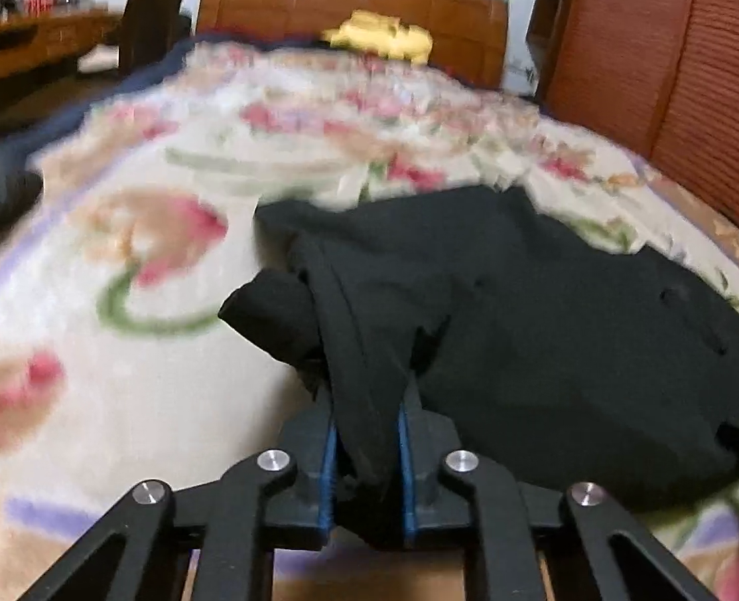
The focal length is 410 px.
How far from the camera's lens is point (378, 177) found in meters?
0.47

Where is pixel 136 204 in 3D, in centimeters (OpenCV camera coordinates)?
(-20.1, -8.1, 30.7)

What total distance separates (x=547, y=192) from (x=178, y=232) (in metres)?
0.50

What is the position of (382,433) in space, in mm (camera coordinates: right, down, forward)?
(3, 33, 97)

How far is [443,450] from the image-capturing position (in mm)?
85

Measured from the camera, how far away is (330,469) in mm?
80

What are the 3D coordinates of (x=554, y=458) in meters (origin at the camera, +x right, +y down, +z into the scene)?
(0.081, 0.070, 0.159)

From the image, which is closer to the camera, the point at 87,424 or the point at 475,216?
the point at 87,424

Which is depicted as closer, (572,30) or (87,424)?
(87,424)

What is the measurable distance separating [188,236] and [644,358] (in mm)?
332

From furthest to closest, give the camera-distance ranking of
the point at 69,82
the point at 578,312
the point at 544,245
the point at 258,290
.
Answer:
1. the point at 69,82
2. the point at 544,245
3. the point at 578,312
4. the point at 258,290

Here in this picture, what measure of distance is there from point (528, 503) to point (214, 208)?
0.33 metres

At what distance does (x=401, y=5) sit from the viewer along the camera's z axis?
1.35m

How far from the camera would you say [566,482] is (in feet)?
0.49

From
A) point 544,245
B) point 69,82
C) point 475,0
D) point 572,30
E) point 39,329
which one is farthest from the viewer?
point 475,0

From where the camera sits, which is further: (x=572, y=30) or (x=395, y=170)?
(x=572, y=30)

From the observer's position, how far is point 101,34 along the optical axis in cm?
111.3

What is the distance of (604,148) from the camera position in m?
0.79

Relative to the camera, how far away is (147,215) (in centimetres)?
29.6

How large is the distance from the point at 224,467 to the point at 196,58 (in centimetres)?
127.4

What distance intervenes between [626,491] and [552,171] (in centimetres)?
62.0

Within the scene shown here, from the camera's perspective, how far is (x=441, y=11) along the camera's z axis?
1.38 metres

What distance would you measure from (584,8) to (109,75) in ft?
5.42
